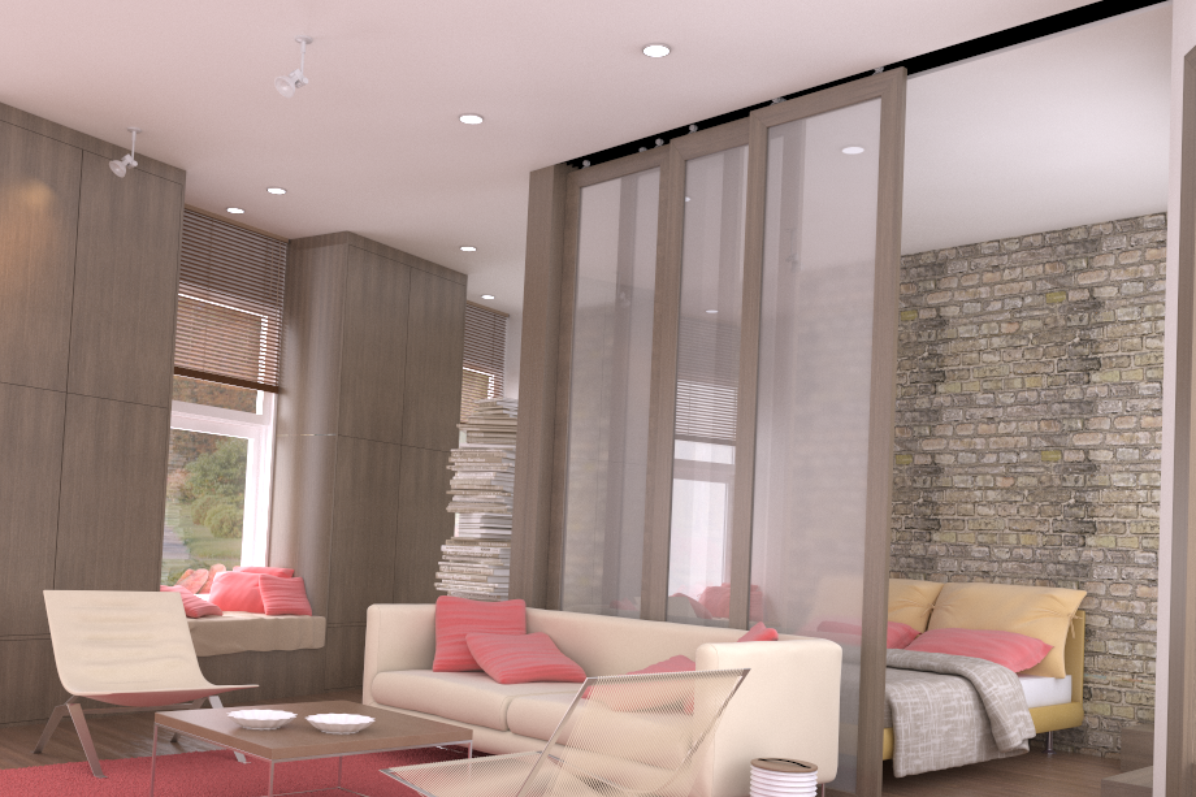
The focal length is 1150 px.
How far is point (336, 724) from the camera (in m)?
4.10
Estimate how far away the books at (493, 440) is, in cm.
781.9
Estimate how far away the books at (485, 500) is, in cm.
781.3
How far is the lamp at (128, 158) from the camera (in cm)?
623.3
